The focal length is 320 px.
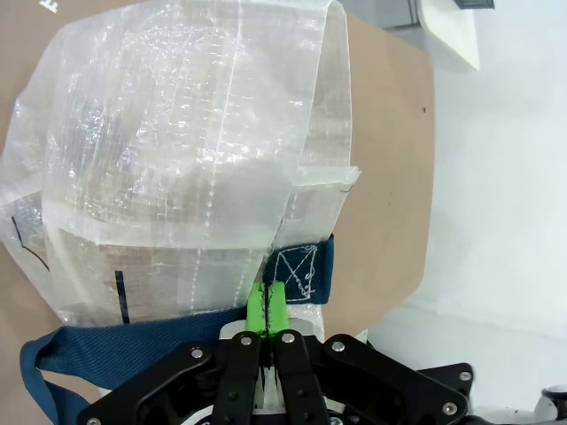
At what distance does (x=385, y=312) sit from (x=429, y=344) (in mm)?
853

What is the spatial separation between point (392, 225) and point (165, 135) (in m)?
0.55

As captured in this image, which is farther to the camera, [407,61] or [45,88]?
[407,61]

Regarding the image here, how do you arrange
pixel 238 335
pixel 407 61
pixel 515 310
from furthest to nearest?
pixel 515 310 > pixel 407 61 > pixel 238 335

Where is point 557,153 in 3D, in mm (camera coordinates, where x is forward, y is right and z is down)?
(869, 996, -277)

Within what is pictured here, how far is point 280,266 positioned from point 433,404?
9.5 centimetres

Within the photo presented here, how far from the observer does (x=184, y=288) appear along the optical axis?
0.15 m

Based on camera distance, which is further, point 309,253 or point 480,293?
point 480,293

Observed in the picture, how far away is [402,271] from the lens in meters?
0.70

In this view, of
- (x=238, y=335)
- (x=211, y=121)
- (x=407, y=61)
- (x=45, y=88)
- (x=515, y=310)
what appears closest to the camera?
(x=238, y=335)

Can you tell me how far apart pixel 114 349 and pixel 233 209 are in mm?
92

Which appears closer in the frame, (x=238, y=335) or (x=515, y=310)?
(x=238, y=335)

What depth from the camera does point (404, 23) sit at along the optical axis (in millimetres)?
974

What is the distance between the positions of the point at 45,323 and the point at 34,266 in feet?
0.19

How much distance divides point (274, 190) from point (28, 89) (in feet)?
0.80

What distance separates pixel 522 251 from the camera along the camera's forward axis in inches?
40.35

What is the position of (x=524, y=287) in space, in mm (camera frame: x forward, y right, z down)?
(1031, 941, 239)

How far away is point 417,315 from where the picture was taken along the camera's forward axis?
1.36 m

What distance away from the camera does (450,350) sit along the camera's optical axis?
1.25 metres

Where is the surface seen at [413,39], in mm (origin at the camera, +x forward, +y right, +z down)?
(1044, 486, -742)

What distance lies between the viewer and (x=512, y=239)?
1.05m

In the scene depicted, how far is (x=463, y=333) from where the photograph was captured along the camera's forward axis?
1.22 m

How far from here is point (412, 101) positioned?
0.60m
